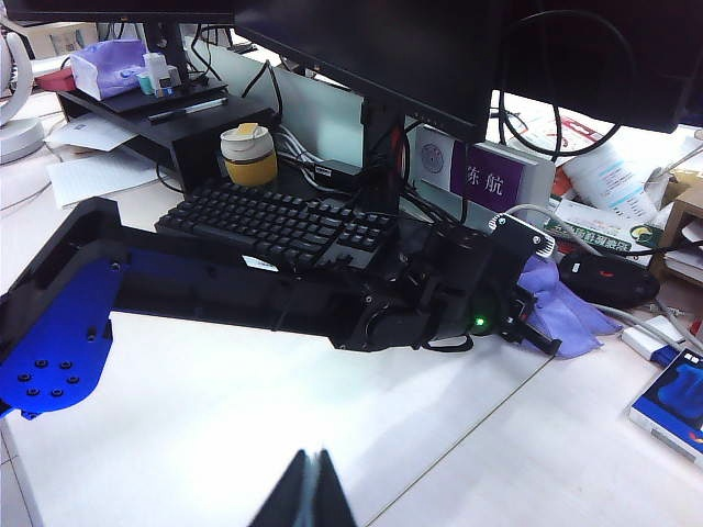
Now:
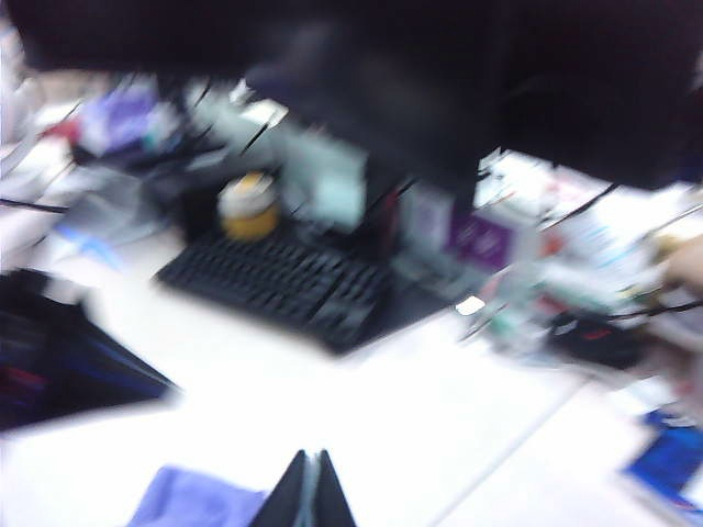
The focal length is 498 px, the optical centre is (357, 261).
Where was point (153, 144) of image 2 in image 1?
[149, 87]
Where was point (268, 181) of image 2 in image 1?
[269, 125]
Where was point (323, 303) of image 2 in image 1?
[329, 246]
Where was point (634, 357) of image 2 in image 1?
[652, 294]
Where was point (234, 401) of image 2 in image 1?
[242, 344]
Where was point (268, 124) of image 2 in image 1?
[269, 64]
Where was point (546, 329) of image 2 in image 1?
[561, 269]
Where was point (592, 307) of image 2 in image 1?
[609, 244]
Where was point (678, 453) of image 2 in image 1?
[695, 388]
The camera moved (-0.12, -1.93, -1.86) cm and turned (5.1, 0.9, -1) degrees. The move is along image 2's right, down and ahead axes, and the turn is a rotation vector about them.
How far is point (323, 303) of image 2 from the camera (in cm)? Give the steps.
Same point in image 1: (329, 246)
Lens distortion: small
Without the rotation = (329, 246) rotated by (-5.1, -0.9, 1) degrees = (321, 290)
Shift in y = 290 - 303 = -13 px
Pixels from centre = 290 - 261 = 29 px
Depth = (focal length · move down - pixels from centre · move ahead) / shift = (498 · (-1.93) - 29 · (-1.86)) / (-13) = (-961.14 - (-53.94)) / (-13) = -907.2 / (-13) = 69.8 cm
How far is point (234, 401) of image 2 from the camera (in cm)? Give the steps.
Same point in image 1: (242, 344)
Lens distortion: small
Without the rotation = (242, 344) rotated by (-5.1, -0.9, 1) degrees = (230, 389)
Shift in y = 389 - 401 = -12 px
Pixels from centre = 389 - 261 = 128 px
Depth = (focal length · move down - pixels from centre · move ahead) / shift = (498 · (-1.93) - 128 · (-1.86)) / (-12) = (-961.14 - (-238.08)) / (-12) = -723.06 / (-12) = 60.3 cm
